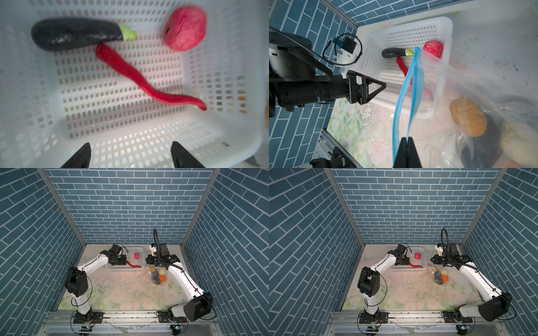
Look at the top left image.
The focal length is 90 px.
Tell me: pixel (209, 147) or pixel (205, 82), which is nearer the camera?
Pixel (209, 147).

What is the depth value of pixel (36, 39), in meters?
Approx. 0.135 m.

Please compare pixel (28, 108) and pixel (51, 60) and say which is nearer to the camera.
Pixel (28, 108).

